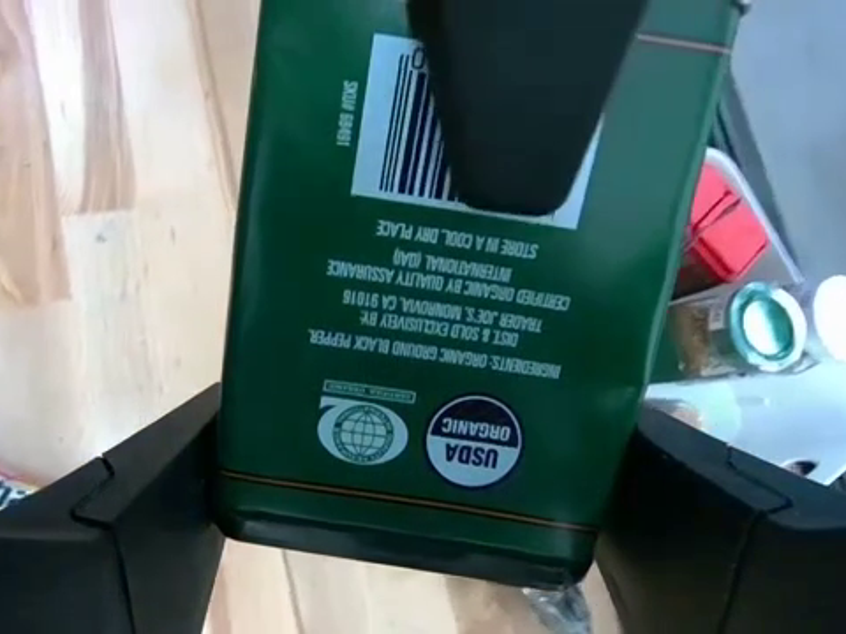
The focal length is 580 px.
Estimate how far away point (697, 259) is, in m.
0.316
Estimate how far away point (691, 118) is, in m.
0.068
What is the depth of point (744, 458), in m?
0.075
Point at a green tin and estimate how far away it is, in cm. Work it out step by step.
Location: (445, 328)
Edges: (234, 248), (667, 297)
Size in the image = √((667 - 234)² + (297 - 248)²) = 436 px
True size ≈ 5.6 cm
Depth = focal length × true size / size in the image = 580 × 5.6 / 436 = 7.4 cm
